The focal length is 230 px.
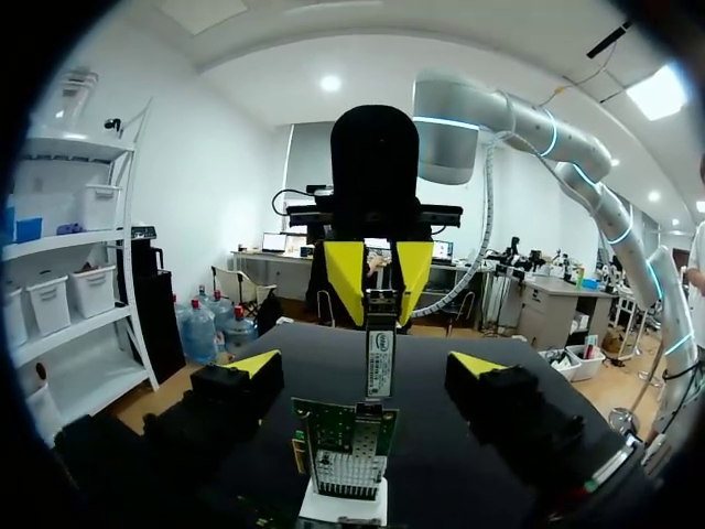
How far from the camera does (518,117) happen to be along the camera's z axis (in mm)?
220

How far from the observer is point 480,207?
265.7 centimetres

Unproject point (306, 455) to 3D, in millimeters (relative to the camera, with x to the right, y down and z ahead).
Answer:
(-40, 130, 120)

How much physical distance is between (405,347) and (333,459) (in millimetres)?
407

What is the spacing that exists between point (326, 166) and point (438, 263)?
187.0 cm

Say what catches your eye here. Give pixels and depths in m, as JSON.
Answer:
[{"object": "optical module", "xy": [380, 358], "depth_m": 0.104}, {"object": "network card", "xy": [344, 435], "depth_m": 0.122}]

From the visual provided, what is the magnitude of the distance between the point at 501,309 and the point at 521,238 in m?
1.200

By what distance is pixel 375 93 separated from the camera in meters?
1.968

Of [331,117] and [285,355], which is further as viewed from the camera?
[331,117]

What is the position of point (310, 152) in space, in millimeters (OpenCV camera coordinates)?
(-723, -1589, 2809)

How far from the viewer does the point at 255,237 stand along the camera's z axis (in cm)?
279.4

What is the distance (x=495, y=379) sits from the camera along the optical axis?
66 millimetres

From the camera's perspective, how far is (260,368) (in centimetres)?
8.5

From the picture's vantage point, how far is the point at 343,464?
119mm

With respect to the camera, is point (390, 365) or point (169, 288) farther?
point (169, 288)

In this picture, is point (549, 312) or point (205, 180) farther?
point (205, 180)

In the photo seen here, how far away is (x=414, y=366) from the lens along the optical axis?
42.5 cm

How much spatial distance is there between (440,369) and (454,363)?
0.365 metres
